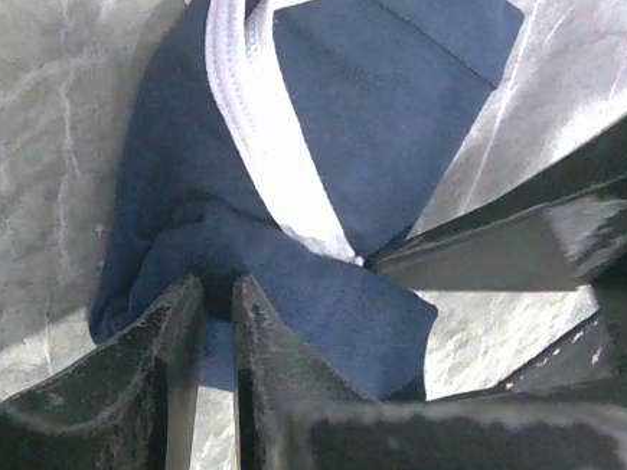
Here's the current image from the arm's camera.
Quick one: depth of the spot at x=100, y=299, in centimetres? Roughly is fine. 14 cm
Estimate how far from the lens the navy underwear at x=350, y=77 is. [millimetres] 164 mm
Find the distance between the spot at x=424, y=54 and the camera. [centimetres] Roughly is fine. 17 cm
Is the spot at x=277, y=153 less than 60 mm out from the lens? no
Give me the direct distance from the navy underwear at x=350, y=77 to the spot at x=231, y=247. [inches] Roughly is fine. 2 in
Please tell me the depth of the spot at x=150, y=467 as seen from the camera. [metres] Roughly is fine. 0.08 m
